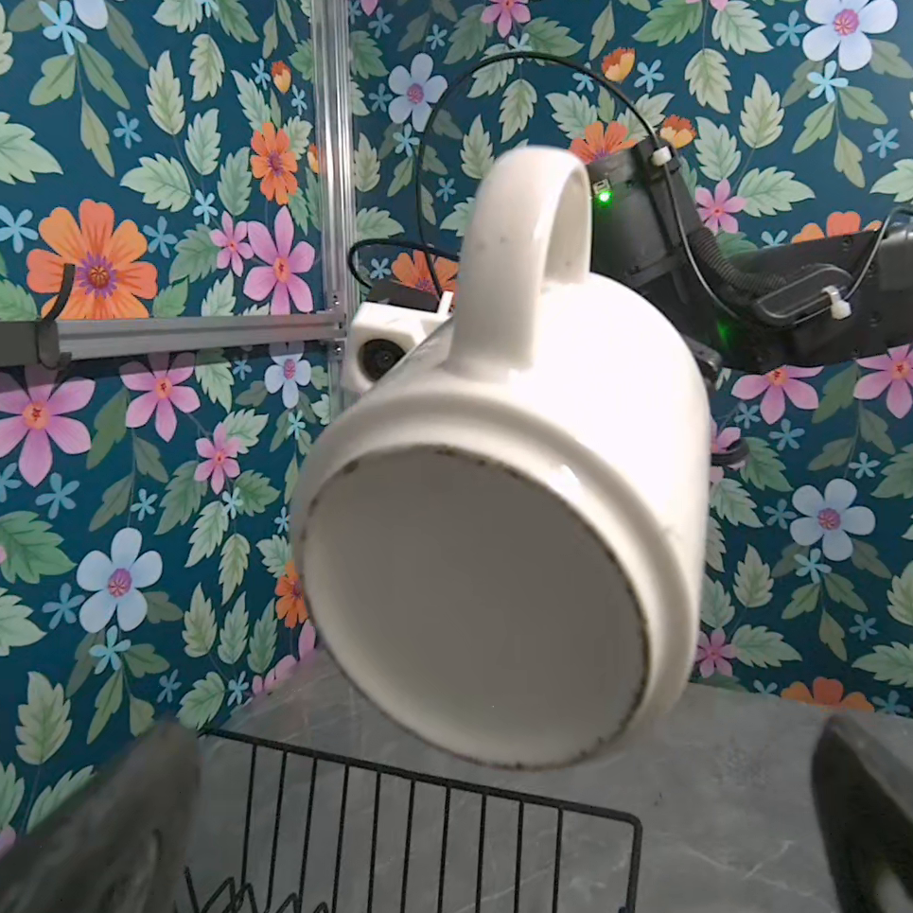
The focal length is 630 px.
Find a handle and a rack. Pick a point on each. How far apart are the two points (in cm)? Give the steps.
Handle: at (528, 228), depth ≈ 11.3 cm
Rack: at (370, 823), depth ≈ 55.7 cm
Difference in the image plane ≈ 40.6 cm
Depth difference = 55.7 - 11.3 = 44.4 cm
Straight-line distance = √(difference in the image plane² + depth difference²) = √(40.6² + 44.4²) = 60.2 cm
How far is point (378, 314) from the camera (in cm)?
26.1
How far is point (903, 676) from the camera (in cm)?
71.6
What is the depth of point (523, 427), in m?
0.108
